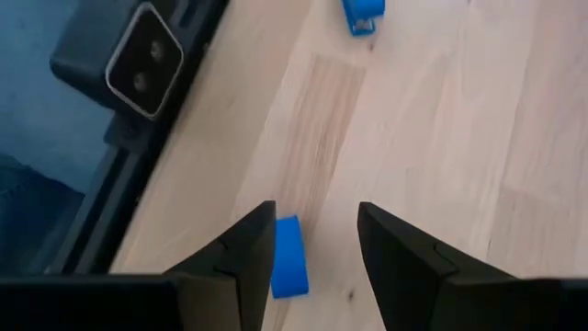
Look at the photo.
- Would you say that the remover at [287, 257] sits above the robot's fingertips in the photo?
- No.
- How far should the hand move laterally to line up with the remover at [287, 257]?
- Left: 1.3 cm.
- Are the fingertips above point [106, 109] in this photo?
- No.
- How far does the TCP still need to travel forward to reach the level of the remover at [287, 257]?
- 1.9 cm.
